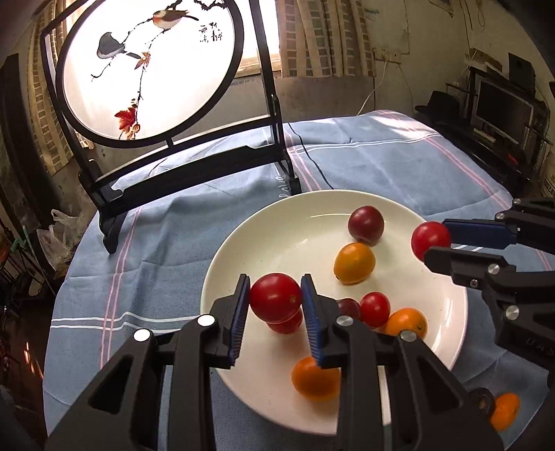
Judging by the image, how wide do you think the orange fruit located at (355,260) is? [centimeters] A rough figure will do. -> The orange fruit located at (355,260) measures 4 cm across.
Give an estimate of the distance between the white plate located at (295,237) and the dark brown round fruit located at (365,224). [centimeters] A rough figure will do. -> The white plate located at (295,237) and the dark brown round fruit located at (365,224) are 8 cm apart.
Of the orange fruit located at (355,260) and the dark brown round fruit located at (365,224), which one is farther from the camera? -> Of the dark brown round fruit located at (365,224) and the orange fruit located at (355,260), the one farther from the camera is the dark brown round fruit.
